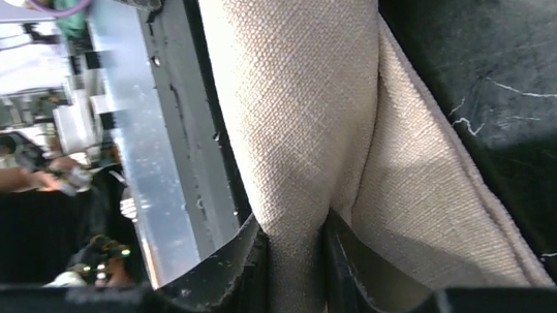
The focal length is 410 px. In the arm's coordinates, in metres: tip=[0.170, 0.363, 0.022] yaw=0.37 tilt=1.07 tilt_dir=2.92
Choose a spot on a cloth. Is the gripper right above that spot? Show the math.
Cloth: at (279, 65)
Where the gripper would land: (336, 204)
Offset right in the image ≈ 0.020 m, ignoring height (the point only appears left of the landing spot because of the viewpoint)
Offset up in the image ≈ 0.058 m
Image right, in the arm's axes = (cos(yaw), sin(yaw)) = (cos(0.37), sin(0.37)) = (0.932, 0.362)
Image up, in the arm's axes = (-sin(yaw), cos(yaw)) = (-0.362, 0.932)
Move = offset right × image right + offset up × image up = 0.020 × (0.932, 0.362) + 0.058 × (-0.362, 0.932) = (-0.002, 0.061) m
Target = tip + move = (0.170, 0.363) + (-0.002, 0.061) = (0.168, 0.424) m
Length of the move = √((-0.002)² + 0.061²) = 0.061 m
Lined up (within 0.02 m)? 0.061 ≥ 0.02, so no
